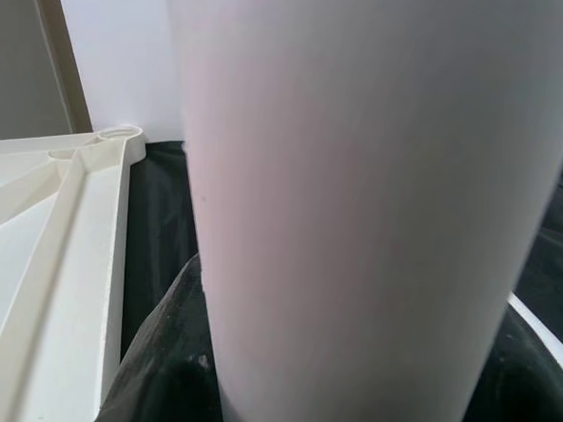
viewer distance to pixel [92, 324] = 28.8 centimeters.
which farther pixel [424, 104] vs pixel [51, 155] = Pixel [51, 155].
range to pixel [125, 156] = 49.8 centimeters.
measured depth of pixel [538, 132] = 4.7 centimeters.
